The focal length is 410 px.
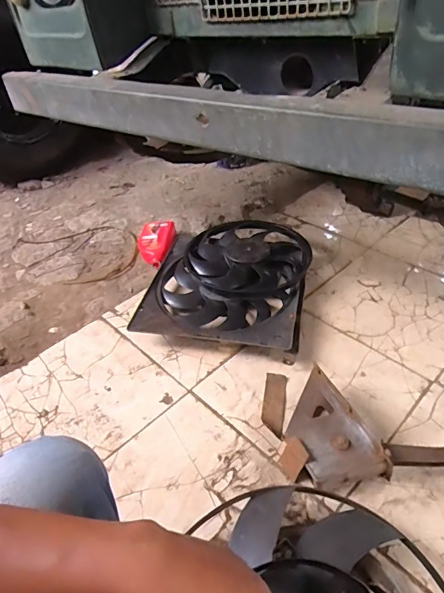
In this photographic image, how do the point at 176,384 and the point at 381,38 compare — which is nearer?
the point at 381,38

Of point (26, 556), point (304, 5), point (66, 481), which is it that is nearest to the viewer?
point (26, 556)

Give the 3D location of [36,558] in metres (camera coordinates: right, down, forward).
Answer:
(-0.124, 0.174, 0.276)

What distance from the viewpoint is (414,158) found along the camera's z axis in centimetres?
60.3

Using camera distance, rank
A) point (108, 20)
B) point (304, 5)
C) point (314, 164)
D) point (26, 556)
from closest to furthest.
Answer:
1. point (26, 556)
2. point (314, 164)
3. point (304, 5)
4. point (108, 20)

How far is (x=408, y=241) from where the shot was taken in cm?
135.7

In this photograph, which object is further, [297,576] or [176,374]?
[176,374]

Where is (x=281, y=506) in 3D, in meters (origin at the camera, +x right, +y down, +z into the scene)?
(0.098, 0.345, 0.673)

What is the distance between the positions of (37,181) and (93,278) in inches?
31.40

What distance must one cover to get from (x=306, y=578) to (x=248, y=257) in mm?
781

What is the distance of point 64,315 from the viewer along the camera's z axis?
1.17 meters

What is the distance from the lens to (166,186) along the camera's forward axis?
180.9cm

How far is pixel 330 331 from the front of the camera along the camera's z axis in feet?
3.54

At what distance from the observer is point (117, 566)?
27.2 centimetres

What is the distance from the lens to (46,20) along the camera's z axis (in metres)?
1.04

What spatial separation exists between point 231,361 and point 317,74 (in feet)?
2.33

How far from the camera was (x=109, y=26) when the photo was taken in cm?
100.4

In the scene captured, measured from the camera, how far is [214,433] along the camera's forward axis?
0.88 metres

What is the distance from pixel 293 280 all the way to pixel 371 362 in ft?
0.97

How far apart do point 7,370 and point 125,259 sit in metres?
0.53

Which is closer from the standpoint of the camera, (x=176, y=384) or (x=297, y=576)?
(x=297, y=576)

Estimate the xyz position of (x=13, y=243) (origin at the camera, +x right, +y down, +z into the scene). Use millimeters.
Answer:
(-750, -192, 1475)

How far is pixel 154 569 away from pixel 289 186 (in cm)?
157.2
